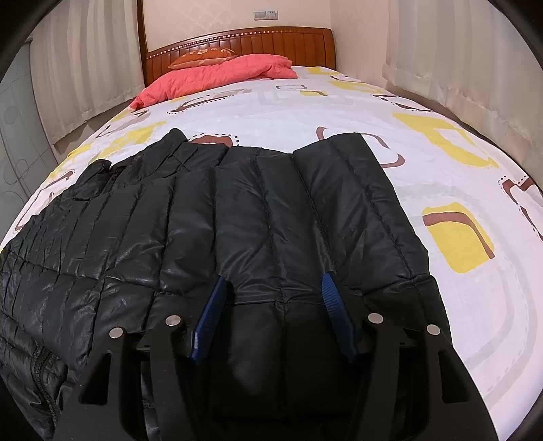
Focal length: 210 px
The point at x=272, y=85 closer than the point at x=303, y=341? Return a boolean.
=> False
The point at x=293, y=192 closer than the point at x=394, y=90? Return a boolean.
=> True
The point at x=179, y=260 closer than the point at x=244, y=373? Return a boolean.
=> False
